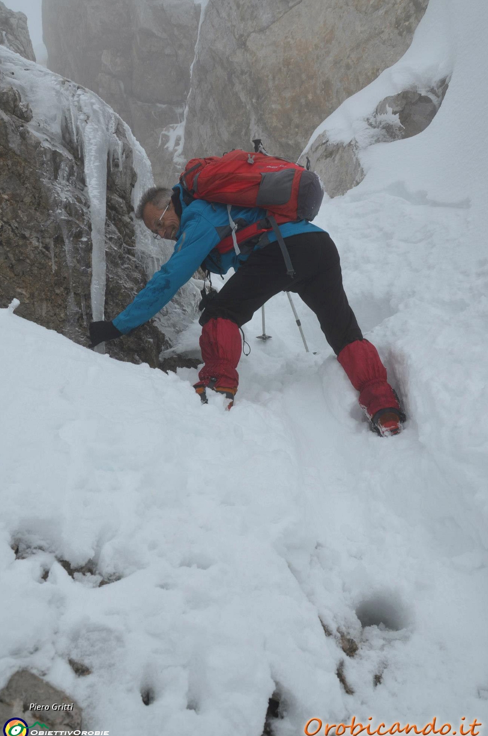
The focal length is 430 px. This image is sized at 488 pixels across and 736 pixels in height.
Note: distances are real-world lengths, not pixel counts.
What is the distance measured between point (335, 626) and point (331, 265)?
2169 millimetres

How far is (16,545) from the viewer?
1333 millimetres

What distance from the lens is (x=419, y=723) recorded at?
135 centimetres

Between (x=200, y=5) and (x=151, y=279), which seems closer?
(x=151, y=279)

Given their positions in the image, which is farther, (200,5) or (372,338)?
(200,5)

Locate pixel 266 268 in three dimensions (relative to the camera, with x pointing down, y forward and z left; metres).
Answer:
(-0.67, 2.88, -0.15)

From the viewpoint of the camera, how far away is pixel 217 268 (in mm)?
3117

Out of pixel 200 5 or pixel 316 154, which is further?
pixel 200 5

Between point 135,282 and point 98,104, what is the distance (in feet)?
4.71

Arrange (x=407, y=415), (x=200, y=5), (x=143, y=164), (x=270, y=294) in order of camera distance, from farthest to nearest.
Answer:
(x=200, y=5) > (x=143, y=164) > (x=270, y=294) > (x=407, y=415)

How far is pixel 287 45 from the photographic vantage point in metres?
13.0

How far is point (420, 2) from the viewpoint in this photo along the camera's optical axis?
29.5ft

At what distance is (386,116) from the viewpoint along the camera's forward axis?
6.49 metres

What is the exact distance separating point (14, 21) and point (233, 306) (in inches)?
754

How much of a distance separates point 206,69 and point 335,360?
58.0ft

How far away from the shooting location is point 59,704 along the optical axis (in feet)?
3.51

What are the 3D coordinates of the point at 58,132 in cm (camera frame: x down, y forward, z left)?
(-180, 328, 141)

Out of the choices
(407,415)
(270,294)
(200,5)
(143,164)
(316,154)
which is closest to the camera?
(407,415)

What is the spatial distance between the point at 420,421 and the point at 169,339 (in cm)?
226

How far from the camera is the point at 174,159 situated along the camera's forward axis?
20585 mm

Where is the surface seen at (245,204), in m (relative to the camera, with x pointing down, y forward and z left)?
(-1.06, 2.80, -0.01)

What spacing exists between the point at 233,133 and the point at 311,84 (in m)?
4.30

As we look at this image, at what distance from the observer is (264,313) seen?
4.55 meters
